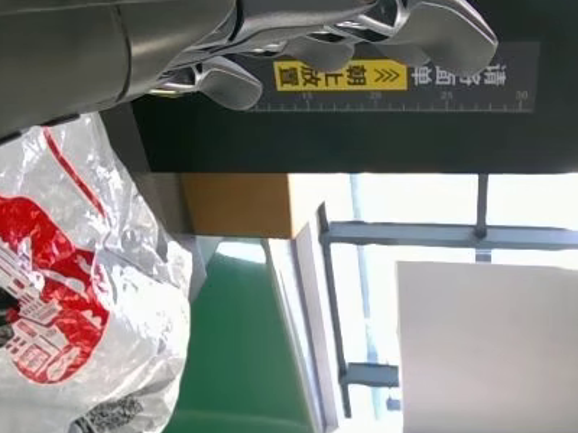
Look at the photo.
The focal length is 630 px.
Please tell me the depth of pixel column 218, row 185 as seen from the camera. Give it in inches.
22.2 inches.
Now find how far pixel column 373, row 158 is from pixel column 551, row 85. Give it in inches.
5.0 inches.
whether pixel column 318, row 150 is farther from the viewer than pixel column 551, row 85
Yep.
In this picture, how far from the camera is pixel column 360, row 71? Give it in inches.
16.3 inches.
Tell me how far it is between pixel column 218, row 185 and pixel column 360, row 71. Give it in inches.
7.8 inches.
What is the depth value of pixel column 373, row 158? Give it in inches.
17.4 inches.
What's the distance to pixel column 301, row 84 from the camera position? Give it in inches.
17.0 inches.
the depth at pixel column 395, row 152? Give it in inches.
17.1 inches.
